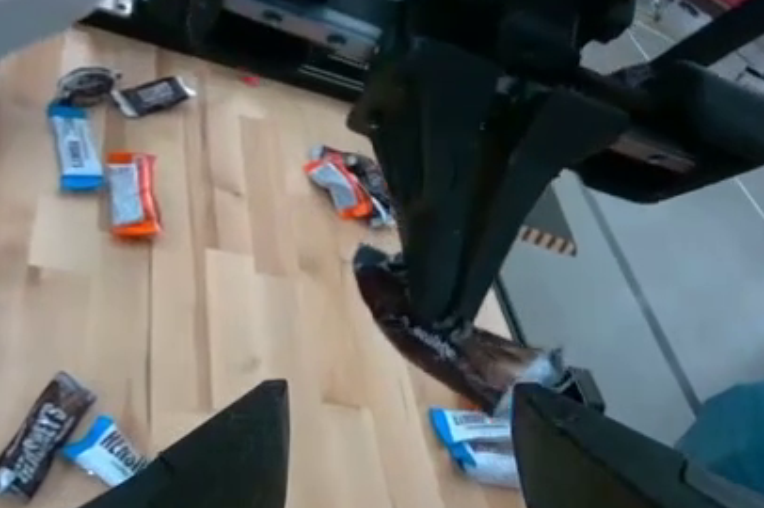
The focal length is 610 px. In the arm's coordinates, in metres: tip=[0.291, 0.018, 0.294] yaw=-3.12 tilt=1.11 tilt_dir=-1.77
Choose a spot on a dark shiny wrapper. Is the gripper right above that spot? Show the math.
Dark shiny wrapper: at (17, 473)
Where the gripper would land: below the image
Offset right in the image ≈ -0.089 m
Offset up in the image ≈ 0.094 m
Image right, in the arm's axes = (cos(yaw), sin(yaw)) = (cos(-3.12), sin(-3.12)) = (-1.000, -0.022)
Image up, in the arm's axes = (-sin(yaw), cos(yaw)) = (0.022, -1.000)
Move = offset right × image right + offset up × image up = -0.089 × (-1.000, -0.022) + 0.094 × (0.022, -1.000) = (0.091, -0.092) m
Goal = tip + move = (0.291, 0.018) + (0.091, -0.092) = (0.382, -0.074) m
Distance to move = √(0.091² + (-0.092)²) = 0.129 m
Lined up (within 0.02 m)? 0.129 ≥ 0.02, so no
